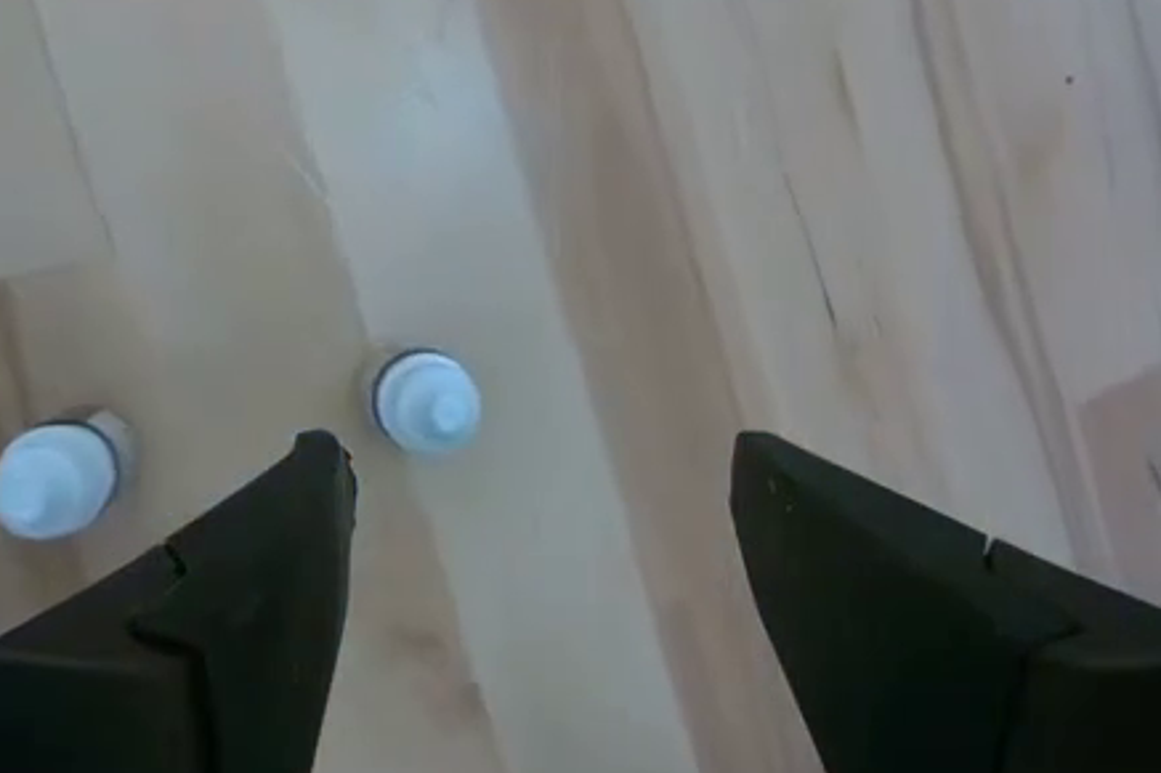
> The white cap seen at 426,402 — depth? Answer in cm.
15.1
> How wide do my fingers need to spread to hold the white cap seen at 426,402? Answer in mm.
19
